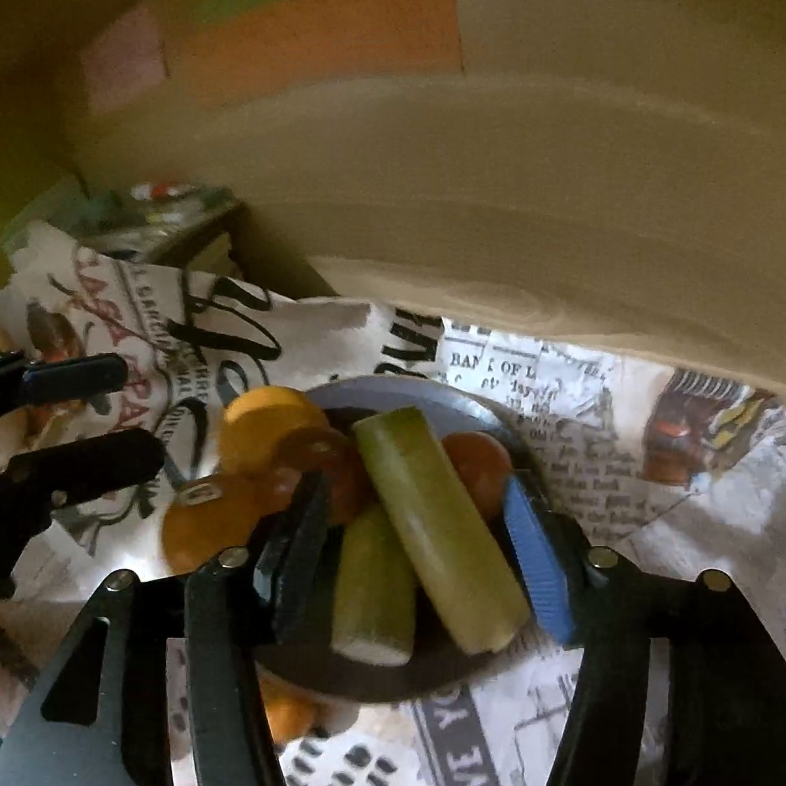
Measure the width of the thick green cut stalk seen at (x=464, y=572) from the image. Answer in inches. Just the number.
1.3
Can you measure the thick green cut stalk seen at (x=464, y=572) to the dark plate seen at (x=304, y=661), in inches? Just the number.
3.5
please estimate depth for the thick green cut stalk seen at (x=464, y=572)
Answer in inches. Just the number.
5.6
